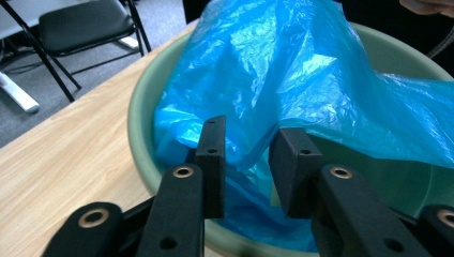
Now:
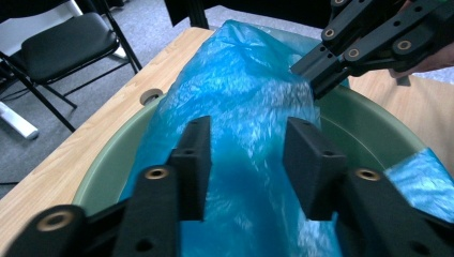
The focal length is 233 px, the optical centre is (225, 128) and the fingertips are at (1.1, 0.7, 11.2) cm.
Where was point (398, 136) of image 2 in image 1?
[413, 59]
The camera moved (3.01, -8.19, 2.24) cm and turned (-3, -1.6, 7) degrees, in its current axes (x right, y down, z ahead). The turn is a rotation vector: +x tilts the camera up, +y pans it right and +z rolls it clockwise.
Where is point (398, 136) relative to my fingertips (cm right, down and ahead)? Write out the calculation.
Same point in image 1: (413, 59)
Lens distortion: small
Without the rotation = (413, 59) rotated by (3, 1.6, -7) degrees = (417, 20)
Parallax in y = 20 - 136 = -116 px
Pixels from centre = 20 - 128 = -108 px
Depth = (focal length × move down - pixels from centre × move ahead) / parallax = (233 × (-8.19) - (-108) × 2.24) / (-116) = (-1908.27 - (-241.92)) / (-116) = -1666.35 / (-116) = 14.4 cm
Right of the camera = (x - centre x) × depth / focal length = (398 - 225) × 14.4 / 233 = 10.7 cm
Down from the camera = (y - centre y) × depth / focal length = (136 - 128) × 14.4 / 233 = 0.5 cm
Offset = (right, down, depth) - fingertips = (10.7, 0.5, 14.4) - (1.1, 0.7, 11.2) = (9.6, -0.2, 3.2) cm
Between the fingers? no
